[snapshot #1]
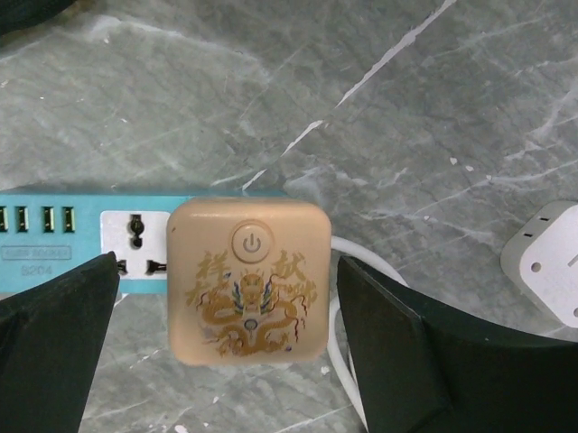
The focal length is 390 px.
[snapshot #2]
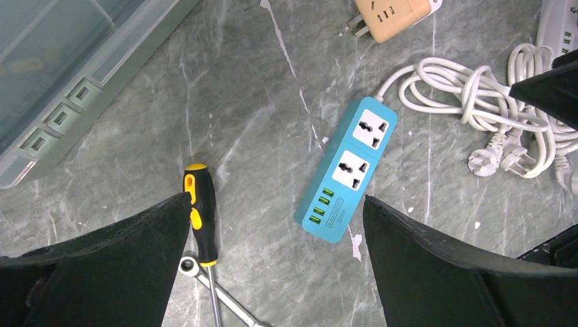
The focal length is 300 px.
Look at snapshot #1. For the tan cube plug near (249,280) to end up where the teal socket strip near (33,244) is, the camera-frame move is 10 cm to the left, 1 cm up and 5 cm forward.
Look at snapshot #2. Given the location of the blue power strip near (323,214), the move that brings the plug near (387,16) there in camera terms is 6 cm to the left, 20 cm down and 1 cm forward.
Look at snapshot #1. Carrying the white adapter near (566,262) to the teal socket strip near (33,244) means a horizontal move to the left in the frame.
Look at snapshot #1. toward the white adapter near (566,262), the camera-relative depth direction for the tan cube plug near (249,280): farther
